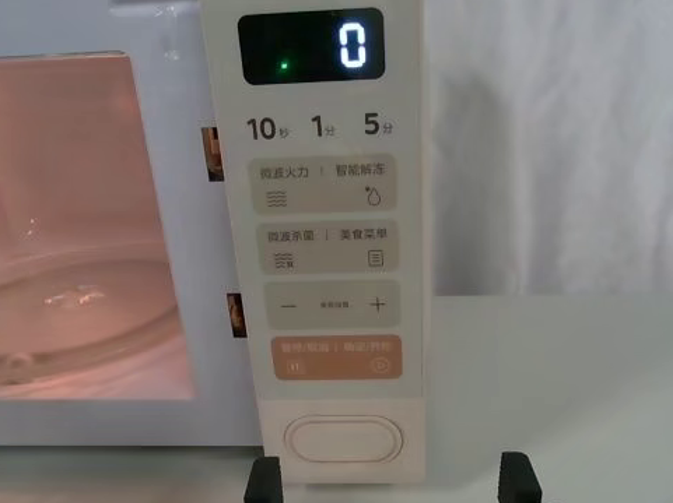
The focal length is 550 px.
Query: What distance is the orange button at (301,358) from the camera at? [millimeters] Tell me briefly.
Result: Measured from the camera, the orange button at (301,358) is 252 mm away.
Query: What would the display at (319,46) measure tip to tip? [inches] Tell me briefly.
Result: The length of the display at (319,46) is about 2.0 in.
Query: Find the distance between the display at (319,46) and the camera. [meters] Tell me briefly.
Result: The estimated depth of the display at (319,46) from the camera is 0.200 m.
